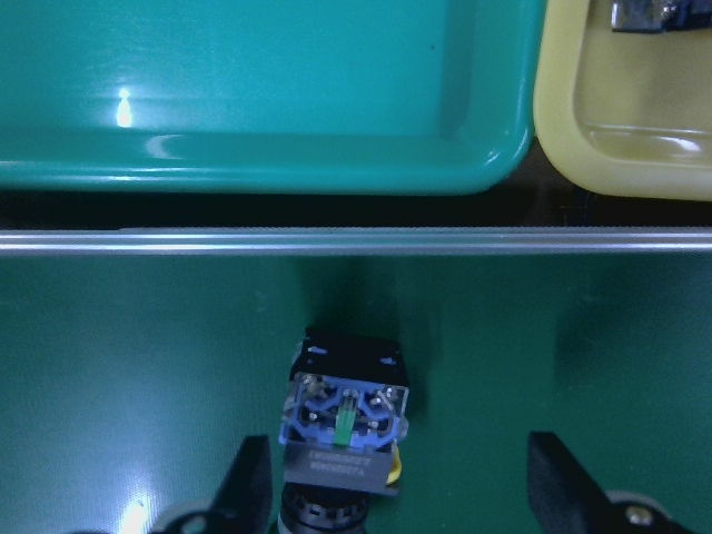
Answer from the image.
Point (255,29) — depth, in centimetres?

20.3 centimetres

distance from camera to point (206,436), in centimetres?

18.2 centimetres

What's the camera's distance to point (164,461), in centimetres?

18.6 centimetres

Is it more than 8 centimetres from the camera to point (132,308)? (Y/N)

Y

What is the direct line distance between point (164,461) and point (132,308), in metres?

0.060 metres

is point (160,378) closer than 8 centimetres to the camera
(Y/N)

N

